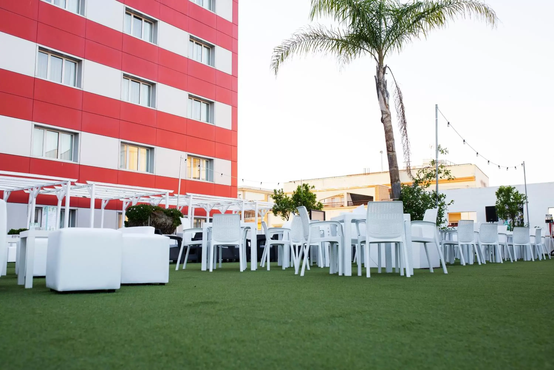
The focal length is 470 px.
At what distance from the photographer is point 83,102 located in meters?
16.6

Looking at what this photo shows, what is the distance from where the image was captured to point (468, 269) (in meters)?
7.56

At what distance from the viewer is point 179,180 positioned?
1889 cm

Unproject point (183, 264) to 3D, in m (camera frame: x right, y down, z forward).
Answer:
(-1.70, 1.45, 8.52)

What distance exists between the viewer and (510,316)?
2.72 meters

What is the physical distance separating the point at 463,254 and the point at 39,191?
1296 cm

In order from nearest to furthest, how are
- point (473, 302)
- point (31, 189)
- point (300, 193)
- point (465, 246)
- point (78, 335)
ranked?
point (78, 335)
point (473, 302)
point (465, 246)
point (31, 189)
point (300, 193)

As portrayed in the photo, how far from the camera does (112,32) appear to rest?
1780cm

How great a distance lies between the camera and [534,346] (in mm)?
1935

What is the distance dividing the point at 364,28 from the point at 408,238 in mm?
7121

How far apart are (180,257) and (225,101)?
1436cm

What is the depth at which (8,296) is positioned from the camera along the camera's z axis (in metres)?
3.81

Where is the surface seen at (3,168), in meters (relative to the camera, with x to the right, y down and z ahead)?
(-8.38, -0.50, 14.31)

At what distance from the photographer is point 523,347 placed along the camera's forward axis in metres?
1.92

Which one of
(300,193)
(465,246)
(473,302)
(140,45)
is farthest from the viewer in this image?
(300,193)

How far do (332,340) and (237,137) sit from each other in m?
20.8

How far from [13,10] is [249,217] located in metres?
29.0

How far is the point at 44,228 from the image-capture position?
14.7m

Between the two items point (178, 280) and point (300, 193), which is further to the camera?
point (300, 193)

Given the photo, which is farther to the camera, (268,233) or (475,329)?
(268,233)

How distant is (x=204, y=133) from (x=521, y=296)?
18.3 metres

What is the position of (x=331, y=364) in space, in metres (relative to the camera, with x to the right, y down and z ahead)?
(0.19, 0.64, 1.67)

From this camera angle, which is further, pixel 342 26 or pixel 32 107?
pixel 32 107
